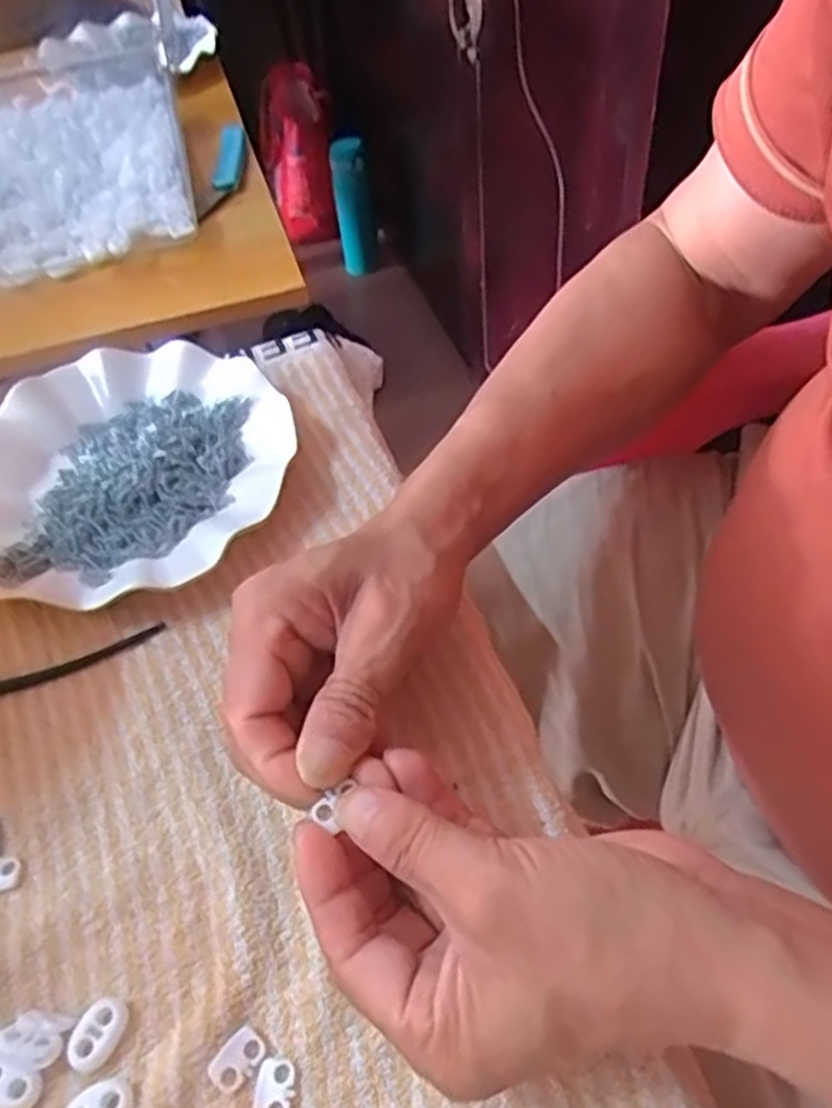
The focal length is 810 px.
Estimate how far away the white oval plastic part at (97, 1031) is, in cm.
27.3
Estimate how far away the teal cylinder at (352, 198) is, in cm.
144.4
